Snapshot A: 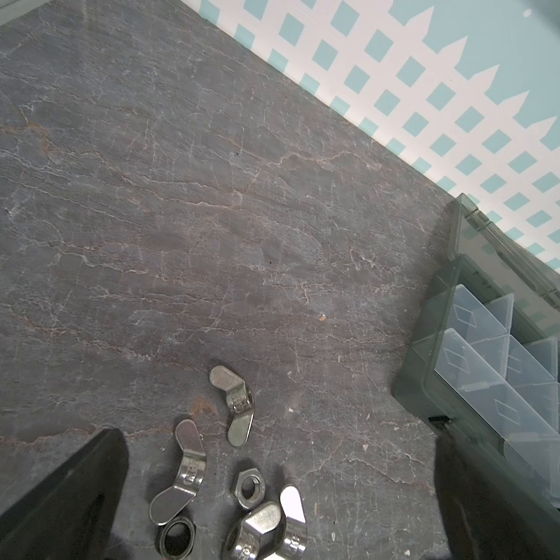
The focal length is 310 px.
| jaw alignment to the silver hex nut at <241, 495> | Left 2.3 cm; down 13.5 cm. |
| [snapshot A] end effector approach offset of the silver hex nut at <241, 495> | 6.5 cm. |
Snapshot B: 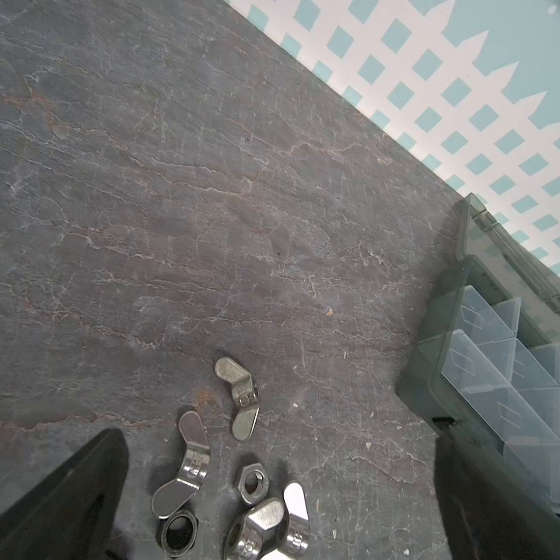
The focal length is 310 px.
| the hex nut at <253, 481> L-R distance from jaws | Left 1.5 cm. |
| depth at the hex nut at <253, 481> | 21.7 cm. |
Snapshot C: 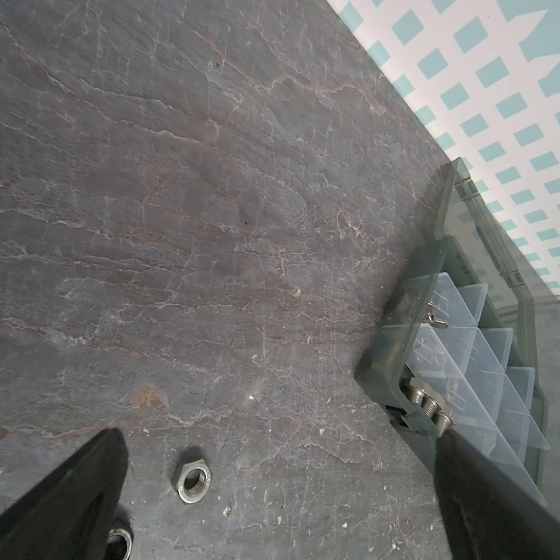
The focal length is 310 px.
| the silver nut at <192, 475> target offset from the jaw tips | Left 5.3 cm; down 11.4 cm; forward 6.5 cm. |
